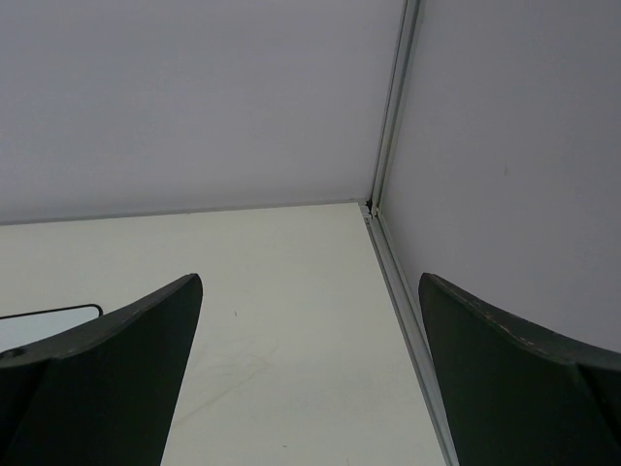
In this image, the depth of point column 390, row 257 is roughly 82.4 cm.
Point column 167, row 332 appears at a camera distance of 11.5 cm.
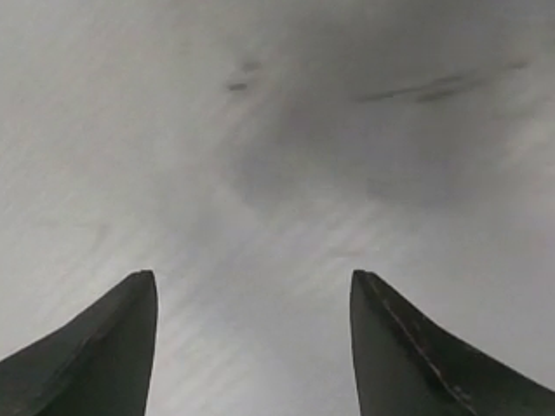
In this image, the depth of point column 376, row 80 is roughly 17.3 cm.
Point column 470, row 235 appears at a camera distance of 18.4 cm.
